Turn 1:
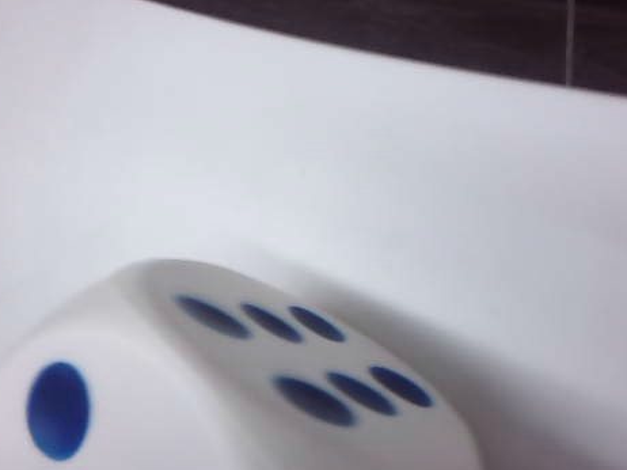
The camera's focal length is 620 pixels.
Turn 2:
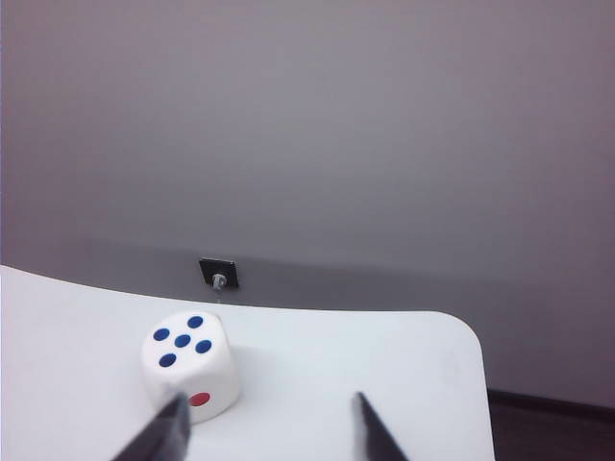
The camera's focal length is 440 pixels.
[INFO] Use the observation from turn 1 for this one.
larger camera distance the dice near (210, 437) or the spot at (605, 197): the spot at (605, 197)
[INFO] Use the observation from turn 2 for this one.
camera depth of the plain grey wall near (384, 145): 751mm
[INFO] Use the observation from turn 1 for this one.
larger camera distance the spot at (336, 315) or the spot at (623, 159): the spot at (336, 315)
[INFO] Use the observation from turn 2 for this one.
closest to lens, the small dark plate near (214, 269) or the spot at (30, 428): the spot at (30, 428)
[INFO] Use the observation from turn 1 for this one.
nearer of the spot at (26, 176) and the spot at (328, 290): the spot at (328, 290)
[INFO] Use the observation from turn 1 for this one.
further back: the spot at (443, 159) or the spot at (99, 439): the spot at (443, 159)
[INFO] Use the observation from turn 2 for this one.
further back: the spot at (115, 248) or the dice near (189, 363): the spot at (115, 248)
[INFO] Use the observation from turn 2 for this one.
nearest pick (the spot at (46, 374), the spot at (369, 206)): the spot at (46, 374)
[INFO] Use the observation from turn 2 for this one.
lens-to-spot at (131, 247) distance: 1072mm
